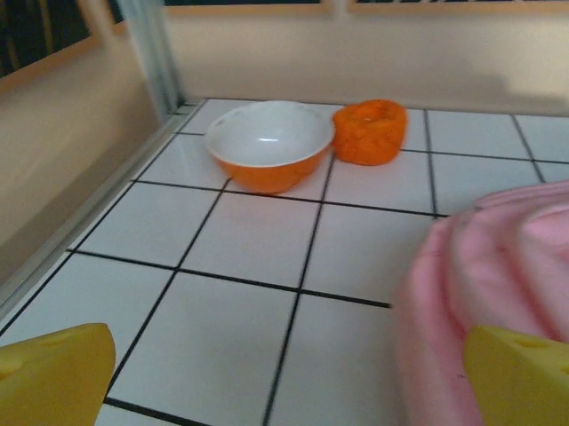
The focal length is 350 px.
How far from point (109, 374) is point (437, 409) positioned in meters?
0.135

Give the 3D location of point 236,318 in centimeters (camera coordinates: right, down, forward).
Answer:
(-3.2, 7.1, 24.3)

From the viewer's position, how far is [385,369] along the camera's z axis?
0.210 m

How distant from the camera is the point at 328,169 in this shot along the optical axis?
361mm

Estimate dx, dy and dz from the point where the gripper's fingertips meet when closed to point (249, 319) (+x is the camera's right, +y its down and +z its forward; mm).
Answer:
(-24, 37, 148)

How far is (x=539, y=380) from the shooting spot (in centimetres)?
6.9

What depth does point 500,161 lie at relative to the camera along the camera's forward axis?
1.156 feet

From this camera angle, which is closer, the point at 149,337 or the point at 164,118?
the point at 149,337

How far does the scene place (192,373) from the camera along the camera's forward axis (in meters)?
0.216

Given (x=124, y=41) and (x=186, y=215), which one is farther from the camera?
(x=124, y=41)

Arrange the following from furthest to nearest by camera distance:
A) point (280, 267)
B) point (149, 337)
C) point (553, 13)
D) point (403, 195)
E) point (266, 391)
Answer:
point (553, 13)
point (403, 195)
point (280, 267)
point (149, 337)
point (266, 391)

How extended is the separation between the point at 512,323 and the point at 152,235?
0.876 feet

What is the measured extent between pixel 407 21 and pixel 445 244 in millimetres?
336

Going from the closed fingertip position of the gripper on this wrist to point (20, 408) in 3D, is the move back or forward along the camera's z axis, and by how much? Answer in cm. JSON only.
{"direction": "back", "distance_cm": 3.1}

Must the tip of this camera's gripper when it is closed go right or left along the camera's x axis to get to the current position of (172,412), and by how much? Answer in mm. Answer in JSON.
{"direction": "left", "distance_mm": 65}

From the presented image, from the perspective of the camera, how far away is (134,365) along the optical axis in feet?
0.729

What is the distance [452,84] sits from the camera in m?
0.444

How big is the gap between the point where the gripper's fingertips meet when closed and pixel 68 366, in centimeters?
5.1

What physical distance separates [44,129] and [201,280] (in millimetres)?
241

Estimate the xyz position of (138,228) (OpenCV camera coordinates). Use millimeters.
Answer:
(-130, 12, 316)

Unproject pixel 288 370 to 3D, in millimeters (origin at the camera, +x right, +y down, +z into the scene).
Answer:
(3, 95, 214)

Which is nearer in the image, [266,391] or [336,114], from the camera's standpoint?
[266,391]

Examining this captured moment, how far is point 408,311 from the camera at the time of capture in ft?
0.599

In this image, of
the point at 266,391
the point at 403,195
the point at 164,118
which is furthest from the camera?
the point at 164,118

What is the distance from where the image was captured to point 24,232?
33.1 cm

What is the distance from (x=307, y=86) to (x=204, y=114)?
0.149m

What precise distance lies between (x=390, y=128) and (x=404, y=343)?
0.212m
